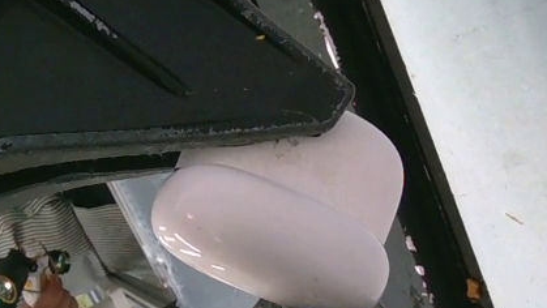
object width the white earbud seen at (273, 210) = 5 centimeters
the white earbud seen at (273, 210) camera depth = 11 centimeters
